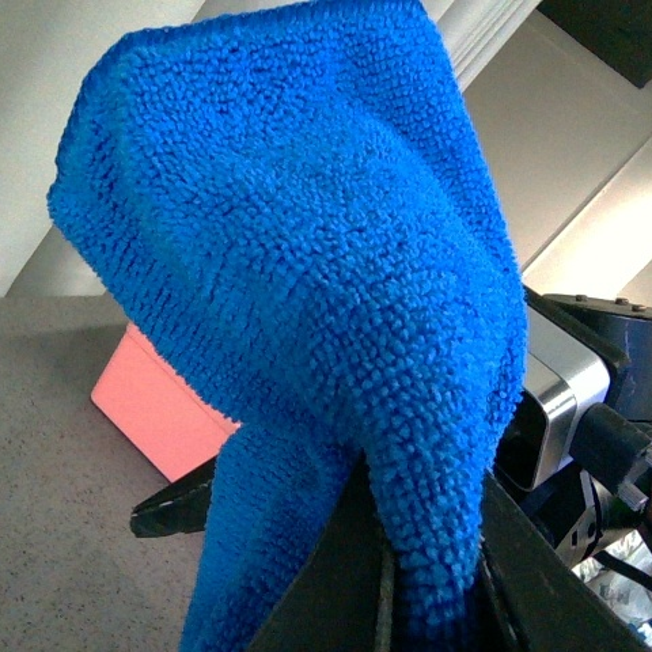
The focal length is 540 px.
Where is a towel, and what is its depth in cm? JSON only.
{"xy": [272, 186], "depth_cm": 9.2}
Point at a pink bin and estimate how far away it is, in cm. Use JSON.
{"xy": [139, 393], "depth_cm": 54.7}
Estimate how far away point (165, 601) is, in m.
0.44
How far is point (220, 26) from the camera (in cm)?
10.0
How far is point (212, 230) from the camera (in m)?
0.09
